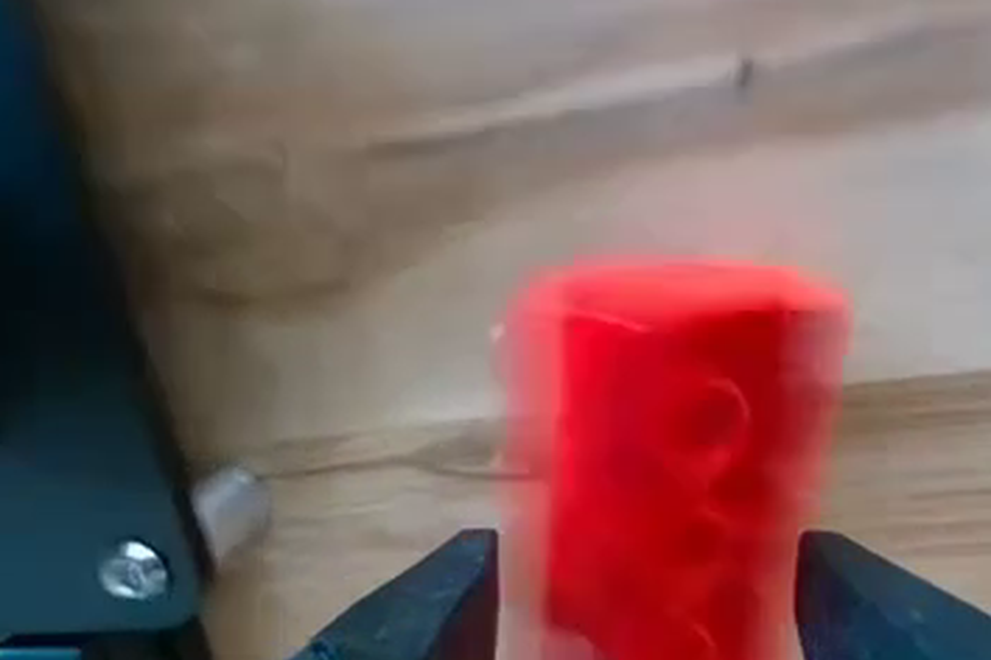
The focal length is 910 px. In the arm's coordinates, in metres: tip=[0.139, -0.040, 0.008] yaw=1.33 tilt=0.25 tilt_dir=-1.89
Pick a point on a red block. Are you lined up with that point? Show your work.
Red block: at (664, 493)
Spot straight below the gripper: (676, 543)
Error right in the image: about -0.002 m
Error up in the image: about 0.007 m
Image right, in the arm's axes = (cos(yaw), sin(yaw)) = (cos(1.33), sin(1.33)) = (0.238, 0.971)
Image up, in the arm's axes = (-sin(yaw), cos(yaw)) = (-0.971, 0.238)
Move = error right * image right + error up * image up = -0.002 * (0.238, 0.971) + 0.007 * (-0.971, 0.238) = (-0.007, 0.000) m
Goal = tip + move = (0.139, -0.040) + (-0.007, 0.000) = (0.132, -0.040) m
Distance to move = sqrt((-0.007)^2 + 0.000^2) = 0.007 m
Lined up (within 0.02 m)? 0.007 < 0.02, so yes
